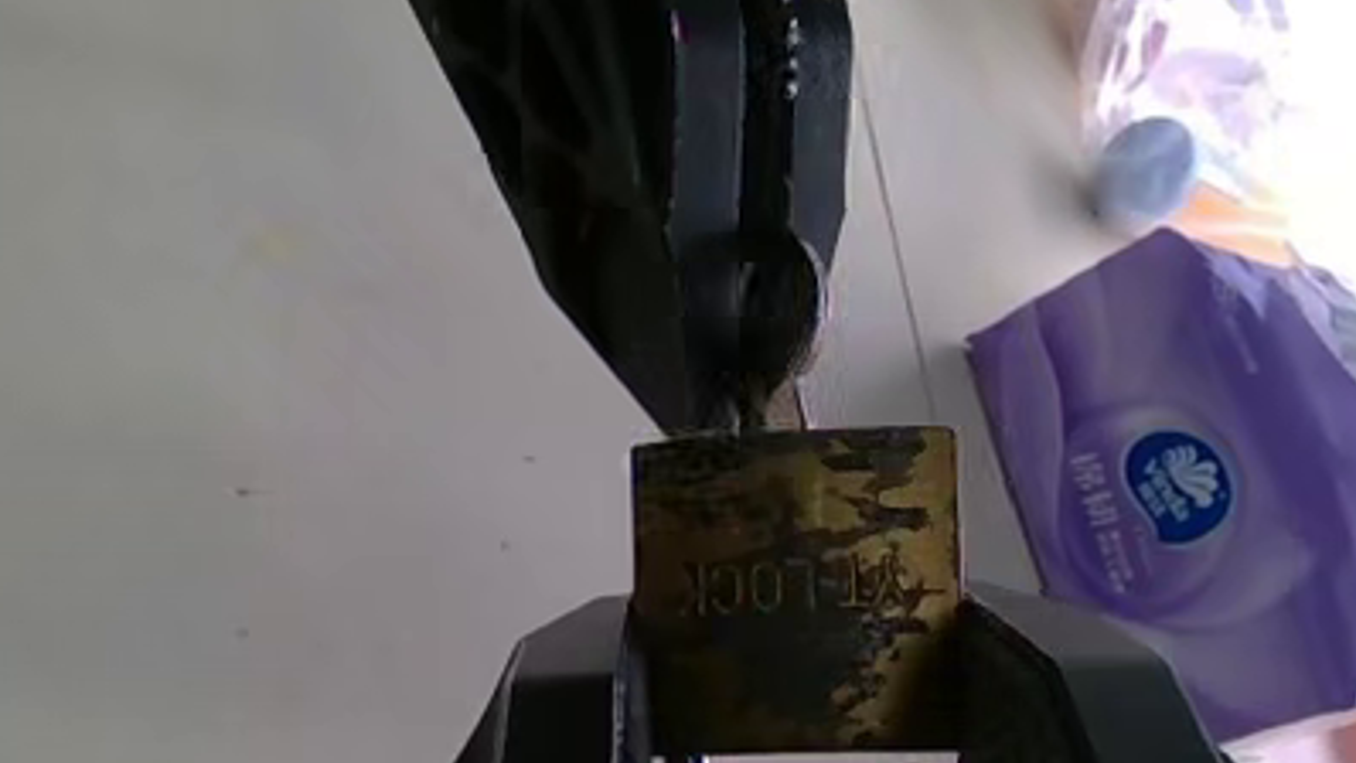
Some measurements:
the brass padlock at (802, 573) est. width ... 23 millimeters
